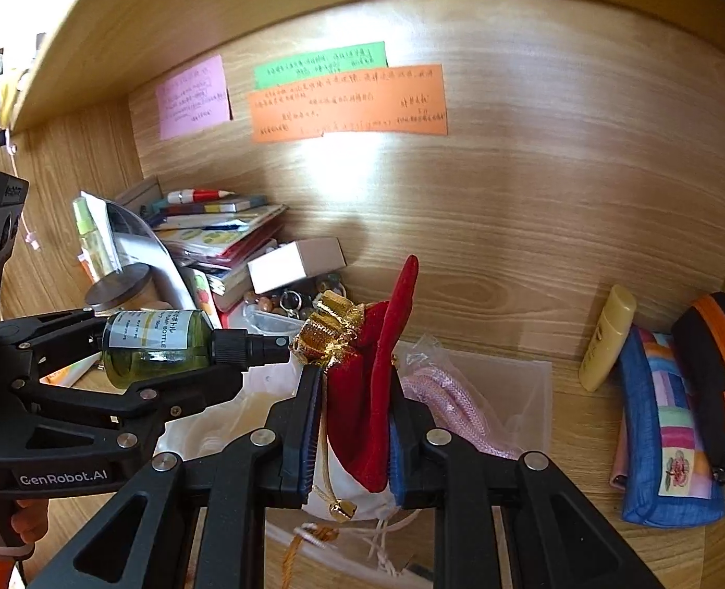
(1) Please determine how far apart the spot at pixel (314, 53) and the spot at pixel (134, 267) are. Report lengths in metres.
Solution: The estimated distance from the spot at pixel (134, 267) to the spot at pixel (314, 53) is 0.304 metres.
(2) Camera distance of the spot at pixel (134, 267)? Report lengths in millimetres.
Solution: The distance from the camera to the spot at pixel (134, 267) is 309 millimetres.
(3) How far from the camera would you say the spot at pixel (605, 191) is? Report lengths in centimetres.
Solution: The estimated depth of the spot at pixel (605, 191) from the camera is 20.5 centimetres.
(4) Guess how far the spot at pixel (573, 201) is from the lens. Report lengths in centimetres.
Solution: From the viewpoint of this photo, the spot at pixel (573, 201) is 22.4 centimetres away.
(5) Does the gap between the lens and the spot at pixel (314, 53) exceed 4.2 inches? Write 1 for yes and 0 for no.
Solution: 1
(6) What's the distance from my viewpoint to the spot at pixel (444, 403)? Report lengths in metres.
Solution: The spot at pixel (444, 403) is at a depth of 0.192 metres.
